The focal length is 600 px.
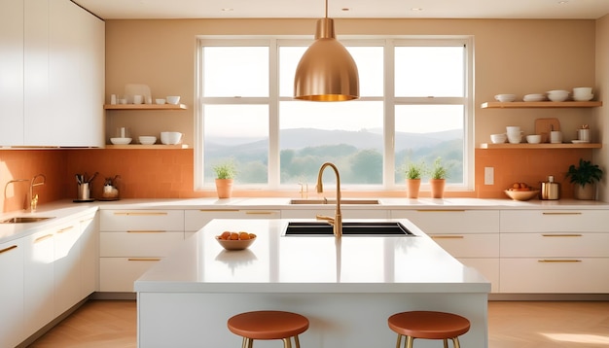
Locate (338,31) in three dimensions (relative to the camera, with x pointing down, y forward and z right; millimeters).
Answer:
(-1404, 5906, 331)

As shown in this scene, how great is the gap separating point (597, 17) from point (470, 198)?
2130 millimetres

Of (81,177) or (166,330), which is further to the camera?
(81,177)

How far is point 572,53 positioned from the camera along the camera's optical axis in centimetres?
589

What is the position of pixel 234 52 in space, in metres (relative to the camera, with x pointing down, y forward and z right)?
(-1.24, 6.14, -0.71)

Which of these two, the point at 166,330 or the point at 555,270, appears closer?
the point at 166,330

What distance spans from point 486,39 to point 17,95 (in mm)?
4256

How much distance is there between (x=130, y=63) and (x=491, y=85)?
3.58 metres

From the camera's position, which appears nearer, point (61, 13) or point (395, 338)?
point (395, 338)

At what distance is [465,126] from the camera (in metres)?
6.11

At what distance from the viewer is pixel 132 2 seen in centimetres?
529

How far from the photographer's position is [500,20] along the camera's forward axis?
593 cm

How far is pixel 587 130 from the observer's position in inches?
227

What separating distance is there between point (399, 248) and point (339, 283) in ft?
2.80

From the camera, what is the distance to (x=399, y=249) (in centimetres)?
302

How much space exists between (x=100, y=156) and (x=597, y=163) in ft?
16.1

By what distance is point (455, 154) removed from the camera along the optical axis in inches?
242

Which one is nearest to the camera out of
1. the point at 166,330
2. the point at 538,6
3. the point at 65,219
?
the point at 166,330

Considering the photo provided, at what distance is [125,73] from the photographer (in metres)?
5.94

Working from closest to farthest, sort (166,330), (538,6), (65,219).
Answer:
(166,330) < (65,219) < (538,6)

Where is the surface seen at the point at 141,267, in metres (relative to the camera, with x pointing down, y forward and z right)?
(0.83, 5.30, -1.44)

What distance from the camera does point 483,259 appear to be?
5.31m

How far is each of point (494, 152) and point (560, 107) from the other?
2.44ft
